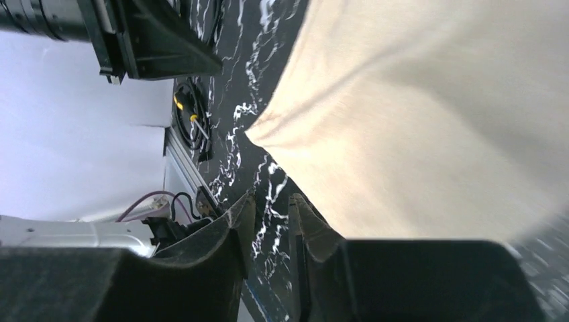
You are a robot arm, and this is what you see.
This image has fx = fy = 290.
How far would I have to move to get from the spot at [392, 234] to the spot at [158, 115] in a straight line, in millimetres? around 579 millimetres
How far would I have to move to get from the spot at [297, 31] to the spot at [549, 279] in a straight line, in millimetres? around 291 millimetres
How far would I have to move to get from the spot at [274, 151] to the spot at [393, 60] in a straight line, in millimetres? around 185 millimetres
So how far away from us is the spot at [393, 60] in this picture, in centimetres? around 22.9 centimetres
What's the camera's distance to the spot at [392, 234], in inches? around 10.4 inches
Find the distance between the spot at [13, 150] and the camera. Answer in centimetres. around 53.0 centimetres
